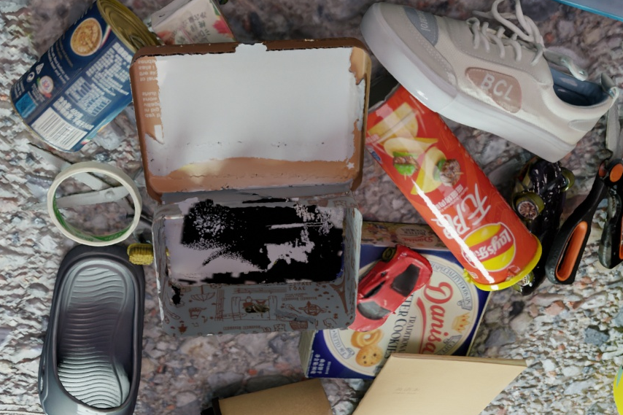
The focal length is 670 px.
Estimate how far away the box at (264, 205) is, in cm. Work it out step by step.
Edge pixels: (249, 43), (249, 332)
Real span ≈ 24.1 cm
Apparent span = 332 − 43 = 289 px
Depth = focal length × real span ÷ apparent span = 670 × 24.1 ÷ 289 = 55.9 cm
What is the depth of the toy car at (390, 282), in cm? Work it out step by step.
Edge pixels: (348, 327), (425, 257)
Real span ≈ 10.1 cm
Apparent span = √((425 − 348)² + (327 − 257)²) = 104 px
Depth = focal length × real span ÷ apparent span = 670 × 10.1 ÷ 104 = 65.1 cm
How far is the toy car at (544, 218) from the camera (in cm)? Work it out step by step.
Edge pixels: (556, 162), (516, 290)
Real span ≈ 13.6 cm
Apparent span = √((556 − 516)² + (290 − 162)²) = 134 px
Depth = focal length × real span ÷ apparent span = 670 × 13.6 ÷ 134 = 68.0 cm
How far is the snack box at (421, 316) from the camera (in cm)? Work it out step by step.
Edge pixels: (301, 335), (475, 333)
Real span ≈ 18.7 cm
Apparent span = √((475 − 301)² + (335 − 333)²) = 174 px
Depth = focal length × real span ÷ apparent span = 670 × 18.7 ÷ 174 = 72.0 cm
